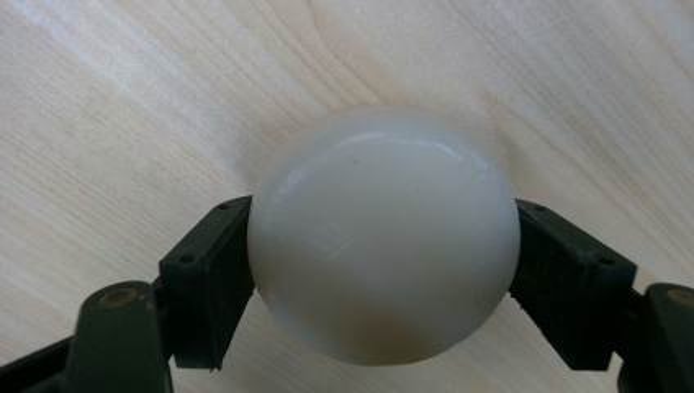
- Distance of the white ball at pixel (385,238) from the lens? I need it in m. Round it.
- 0.07 m
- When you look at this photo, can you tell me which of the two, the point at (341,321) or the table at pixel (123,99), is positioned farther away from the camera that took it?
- The table at pixel (123,99)
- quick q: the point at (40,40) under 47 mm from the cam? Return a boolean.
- False
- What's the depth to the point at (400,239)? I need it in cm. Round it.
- 7 cm
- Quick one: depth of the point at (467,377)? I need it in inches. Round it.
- 6 in
